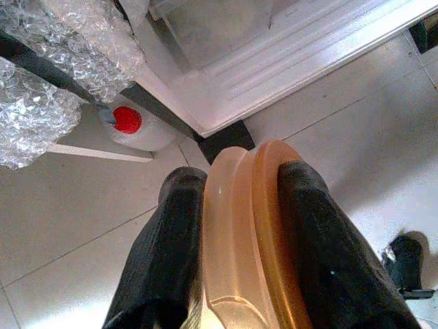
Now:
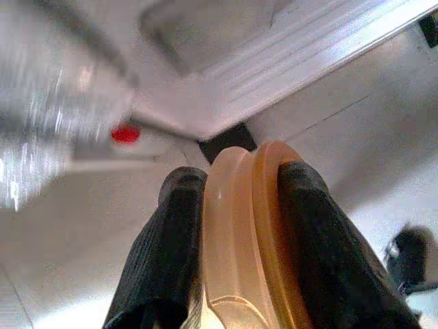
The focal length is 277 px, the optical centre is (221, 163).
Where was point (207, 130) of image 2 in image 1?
[205, 128]
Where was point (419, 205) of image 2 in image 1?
[416, 206]
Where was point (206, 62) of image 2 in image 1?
[207, 59]
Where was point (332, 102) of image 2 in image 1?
[329, 104]
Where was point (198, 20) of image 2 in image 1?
[201, 14]
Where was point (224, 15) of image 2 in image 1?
[225, 11]
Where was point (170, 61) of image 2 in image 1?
[172, 55]
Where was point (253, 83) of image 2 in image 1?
[253, 82]
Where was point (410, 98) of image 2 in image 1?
[405, 101]
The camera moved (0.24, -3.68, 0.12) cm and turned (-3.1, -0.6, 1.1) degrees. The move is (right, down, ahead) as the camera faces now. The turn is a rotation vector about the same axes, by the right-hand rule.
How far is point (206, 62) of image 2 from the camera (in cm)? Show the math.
Same point in image 1: (207, 59)
Lens distortion: small
Without the rotation = (207, 59) rotated by (3.1, 0.6, -1.1) degrees = (207, 42)
Disparity in y = 42 − 62 = -20 px
Pixels from centre = 42 − 163 = -121 px
Depth = (focal length × move down − pixels from centre × move ahead) / disparity = (277 × (-3.68) − (-121) × 0.12) / (-20) = (-1019.36 − (-14.52)) / (-20) = -1004.84 / (-20) = 50.2 cm
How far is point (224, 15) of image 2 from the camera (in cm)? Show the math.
Same point in image 1: (225, 11)
Lens distortion: small
Without the rotation = (225, 11) rotated by (3.1, 0.6, -1.1) degrees = (225, -9)
Disparity in y = -9 − 15 = -24 px
Pixels from centre = -9 − 163 = -172 px
Depth = (focal length × move down − pixels from centre × move ahead) / disparity = (277 × (-3.68) − (-172) × 0.12) / (-24) = (-1019.36 − (-20.64)) / (-24) = -998.72 / (-24) = 41.6 cm
